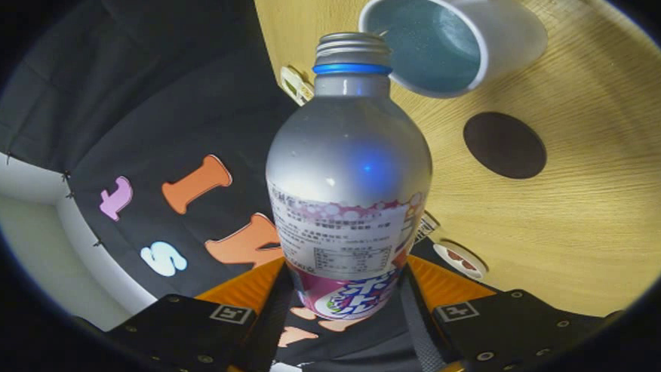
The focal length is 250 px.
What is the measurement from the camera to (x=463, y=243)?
0.42 meters

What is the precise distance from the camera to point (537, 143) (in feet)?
0.45

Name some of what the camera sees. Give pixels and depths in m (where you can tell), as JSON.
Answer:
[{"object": "wooden table", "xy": [603, 192]}, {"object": "white cup", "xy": [451, 39]}, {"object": "silver aluminium bottle", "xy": [347, 178], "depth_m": 0.075}, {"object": "dark round coaster", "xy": [505, 145], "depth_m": 0.170}]

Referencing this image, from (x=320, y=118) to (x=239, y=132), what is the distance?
2.078 feet

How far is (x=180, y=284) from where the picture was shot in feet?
2.10

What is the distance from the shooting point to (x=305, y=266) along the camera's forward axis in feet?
0.34

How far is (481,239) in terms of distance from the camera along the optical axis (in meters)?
0.34

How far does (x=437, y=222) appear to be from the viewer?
1.477ft

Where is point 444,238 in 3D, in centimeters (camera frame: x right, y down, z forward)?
(24.4, 13.3, 48.1)

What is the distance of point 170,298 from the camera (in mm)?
77

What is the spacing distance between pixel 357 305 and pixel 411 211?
0.226ft

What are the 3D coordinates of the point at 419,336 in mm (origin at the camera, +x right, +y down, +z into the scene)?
(35, 70, 77)

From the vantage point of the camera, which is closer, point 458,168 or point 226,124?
point 458,168

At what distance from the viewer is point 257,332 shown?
74 mm

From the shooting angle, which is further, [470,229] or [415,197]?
[470,229]

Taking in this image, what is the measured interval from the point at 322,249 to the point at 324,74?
0.07m

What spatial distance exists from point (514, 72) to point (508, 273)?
415mm

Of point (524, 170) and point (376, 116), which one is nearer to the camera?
point (376, 116)
